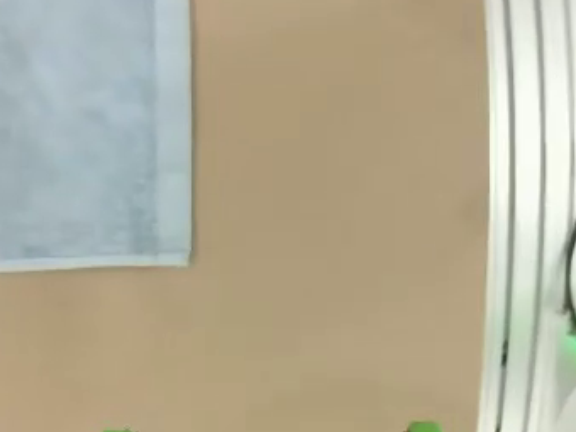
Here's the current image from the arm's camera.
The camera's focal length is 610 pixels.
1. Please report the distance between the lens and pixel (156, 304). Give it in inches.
13.4
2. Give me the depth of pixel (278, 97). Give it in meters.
0.328
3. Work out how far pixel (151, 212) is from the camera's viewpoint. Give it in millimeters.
331
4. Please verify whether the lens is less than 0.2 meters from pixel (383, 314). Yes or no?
No
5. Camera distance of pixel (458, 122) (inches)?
13.4
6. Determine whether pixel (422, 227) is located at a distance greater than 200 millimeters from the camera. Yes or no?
Yes
